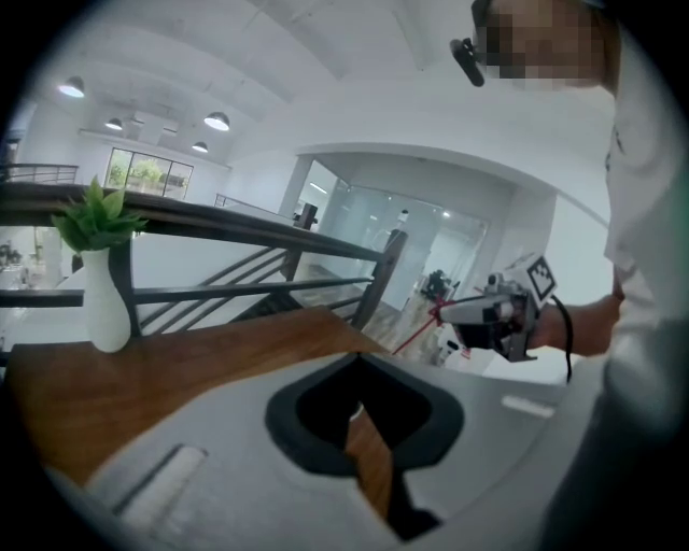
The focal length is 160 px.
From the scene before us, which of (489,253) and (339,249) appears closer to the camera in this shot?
(339,249)

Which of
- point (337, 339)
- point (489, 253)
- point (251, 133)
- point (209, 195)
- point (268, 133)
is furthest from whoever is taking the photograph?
point (209, 195)

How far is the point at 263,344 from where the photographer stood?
0.383m

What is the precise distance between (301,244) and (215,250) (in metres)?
1.638

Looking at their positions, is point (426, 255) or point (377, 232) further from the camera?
point (377, 232)

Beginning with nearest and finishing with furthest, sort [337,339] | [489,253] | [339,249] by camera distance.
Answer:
[337,339], [339,249], [489,253]

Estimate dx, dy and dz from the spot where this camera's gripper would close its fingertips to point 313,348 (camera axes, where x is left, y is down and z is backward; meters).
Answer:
(0.126, 0.175, -0.348)

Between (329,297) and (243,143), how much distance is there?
18.535 feet

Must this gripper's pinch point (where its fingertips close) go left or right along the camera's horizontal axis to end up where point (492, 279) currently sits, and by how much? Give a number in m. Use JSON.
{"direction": "right", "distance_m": 0.226}

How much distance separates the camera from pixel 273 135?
2.818m

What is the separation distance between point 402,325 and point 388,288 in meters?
1.106

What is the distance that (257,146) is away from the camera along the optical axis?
3210 mm

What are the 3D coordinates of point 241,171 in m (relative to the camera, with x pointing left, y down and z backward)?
(3.605, -3.286, -4.155)

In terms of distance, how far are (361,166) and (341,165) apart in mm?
599

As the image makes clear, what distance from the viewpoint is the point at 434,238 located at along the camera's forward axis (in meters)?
3.255

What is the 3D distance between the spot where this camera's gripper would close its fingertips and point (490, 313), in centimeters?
18.3

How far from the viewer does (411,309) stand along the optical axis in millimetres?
3944

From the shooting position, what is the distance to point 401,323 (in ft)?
9.447

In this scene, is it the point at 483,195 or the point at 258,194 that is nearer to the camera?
the point at 483,195

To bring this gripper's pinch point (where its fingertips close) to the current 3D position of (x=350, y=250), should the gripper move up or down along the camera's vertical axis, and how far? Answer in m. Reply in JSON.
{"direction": "up", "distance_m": 0.185}

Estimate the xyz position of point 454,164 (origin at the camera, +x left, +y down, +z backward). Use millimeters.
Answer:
(-1064, -1141, -1349)

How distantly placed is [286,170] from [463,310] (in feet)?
12.443

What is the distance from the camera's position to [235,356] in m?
0.308

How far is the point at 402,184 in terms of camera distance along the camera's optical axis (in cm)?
348.1

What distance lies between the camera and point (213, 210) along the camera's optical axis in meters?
0.326

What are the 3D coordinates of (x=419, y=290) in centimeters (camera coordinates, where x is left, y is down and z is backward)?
(-229.3, 59.8, -538.2)

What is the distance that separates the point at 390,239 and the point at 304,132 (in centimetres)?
251.9
